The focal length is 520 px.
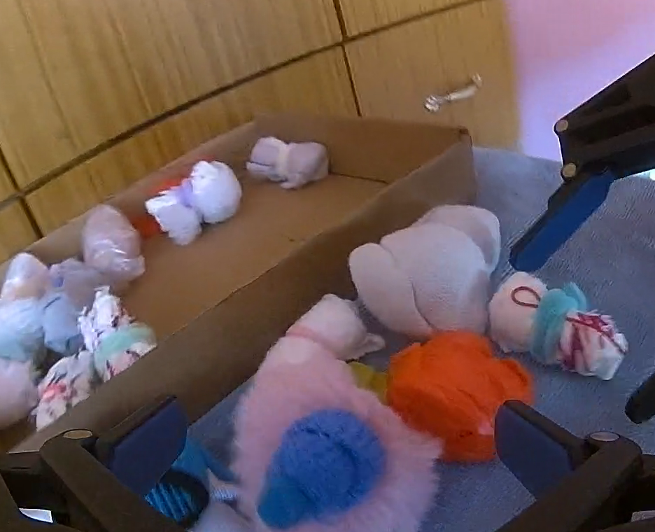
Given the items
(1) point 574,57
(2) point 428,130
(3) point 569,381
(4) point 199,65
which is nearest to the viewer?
(3) point 569,381

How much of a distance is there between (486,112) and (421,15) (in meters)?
0.184

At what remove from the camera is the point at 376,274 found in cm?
22.0

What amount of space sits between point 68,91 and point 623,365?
1.333 feet

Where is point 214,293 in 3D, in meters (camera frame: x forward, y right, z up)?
(0.311, -0.068, -0.016)

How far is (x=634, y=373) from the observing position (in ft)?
0.599

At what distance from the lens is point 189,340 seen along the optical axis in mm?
202

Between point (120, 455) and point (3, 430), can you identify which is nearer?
point (120, 455)

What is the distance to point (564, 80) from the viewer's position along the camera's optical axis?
674mm

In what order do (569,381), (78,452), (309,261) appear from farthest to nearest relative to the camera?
(309,261) → (569,381) → (78,452)

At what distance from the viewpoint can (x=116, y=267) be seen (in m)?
0.331

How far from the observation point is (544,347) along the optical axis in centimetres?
19.5

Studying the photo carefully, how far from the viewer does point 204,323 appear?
0.206 meters

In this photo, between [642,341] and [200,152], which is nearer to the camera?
[642,341]

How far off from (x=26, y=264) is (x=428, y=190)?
0.272 m

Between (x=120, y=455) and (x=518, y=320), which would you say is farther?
(x=518, y=320)

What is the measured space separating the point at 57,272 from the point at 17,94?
0.141 m

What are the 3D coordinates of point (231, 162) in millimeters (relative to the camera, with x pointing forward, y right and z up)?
(461, -86, 92)

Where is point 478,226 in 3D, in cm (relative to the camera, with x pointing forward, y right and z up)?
(23.9, 7.0, 1.9)

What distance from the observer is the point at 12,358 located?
0.240 m

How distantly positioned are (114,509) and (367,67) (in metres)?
0.550

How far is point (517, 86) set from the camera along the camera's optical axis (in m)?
0.728

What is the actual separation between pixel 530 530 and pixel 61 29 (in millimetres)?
425
